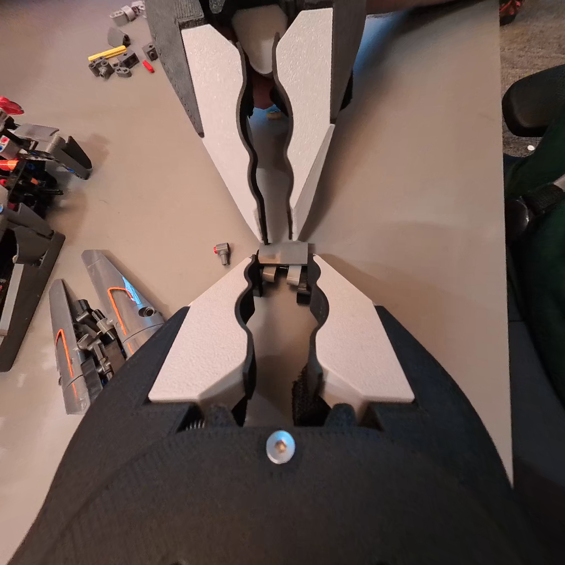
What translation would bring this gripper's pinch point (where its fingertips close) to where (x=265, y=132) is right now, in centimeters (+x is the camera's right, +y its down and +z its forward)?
(-1.5, -11.0, 4.7)

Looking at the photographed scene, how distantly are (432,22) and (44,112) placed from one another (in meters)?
0.38

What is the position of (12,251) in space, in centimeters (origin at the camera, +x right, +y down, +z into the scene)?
(-19.6, -2.2, 17.2)

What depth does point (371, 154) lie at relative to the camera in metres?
0.18

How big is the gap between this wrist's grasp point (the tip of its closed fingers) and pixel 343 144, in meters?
0.11

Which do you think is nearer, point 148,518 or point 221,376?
point 148,518

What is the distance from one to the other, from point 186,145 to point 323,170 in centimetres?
12.0

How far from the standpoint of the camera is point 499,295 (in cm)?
14.5

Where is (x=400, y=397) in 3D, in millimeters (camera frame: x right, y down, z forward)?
(31, 30, 62)

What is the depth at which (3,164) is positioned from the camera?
0.18m

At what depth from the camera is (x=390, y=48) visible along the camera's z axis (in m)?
0.21

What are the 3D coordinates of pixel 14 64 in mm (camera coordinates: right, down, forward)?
(-292, -238, 258)

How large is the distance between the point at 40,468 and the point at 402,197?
0.29 m

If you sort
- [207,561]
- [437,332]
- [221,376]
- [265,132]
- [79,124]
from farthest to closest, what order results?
[79,124] > [265,132] > [437,332] > [221,376] > [207,561]

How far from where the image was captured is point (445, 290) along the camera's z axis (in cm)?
14.9

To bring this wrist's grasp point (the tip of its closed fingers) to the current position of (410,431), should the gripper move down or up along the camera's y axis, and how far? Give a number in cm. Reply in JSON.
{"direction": "down", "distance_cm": 5.0}

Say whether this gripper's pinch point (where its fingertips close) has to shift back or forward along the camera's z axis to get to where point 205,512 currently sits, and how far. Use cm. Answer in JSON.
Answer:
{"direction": "back", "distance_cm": 11.1}

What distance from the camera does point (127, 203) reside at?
191mm

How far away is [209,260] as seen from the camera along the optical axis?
170mm

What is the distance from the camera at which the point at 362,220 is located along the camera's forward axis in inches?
6.63

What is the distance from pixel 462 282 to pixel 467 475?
133 mm

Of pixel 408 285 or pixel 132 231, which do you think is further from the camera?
pixel 132 231

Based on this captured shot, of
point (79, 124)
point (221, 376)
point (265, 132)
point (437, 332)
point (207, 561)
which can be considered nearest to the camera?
point (207, 561)

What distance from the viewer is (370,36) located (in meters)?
0.22

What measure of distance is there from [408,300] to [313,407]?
0.286 ft

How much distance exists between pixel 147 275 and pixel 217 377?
0.14 meters

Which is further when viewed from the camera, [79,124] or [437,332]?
[79,124]
